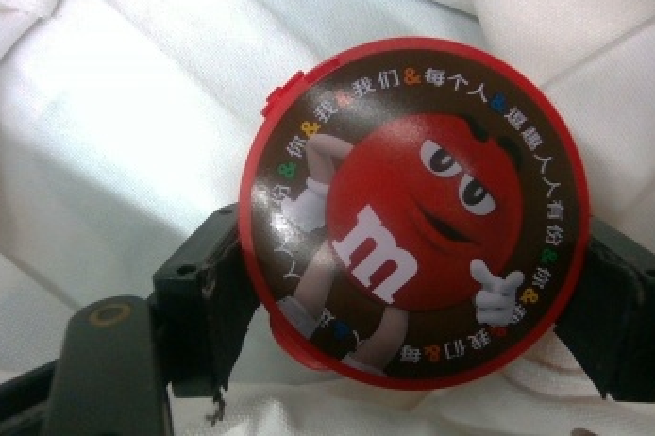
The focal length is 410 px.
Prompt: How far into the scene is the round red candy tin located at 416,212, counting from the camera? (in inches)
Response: I'd estimate 3.1 inches.

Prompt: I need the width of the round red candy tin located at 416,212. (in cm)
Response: Around 6.7 centimeters across.

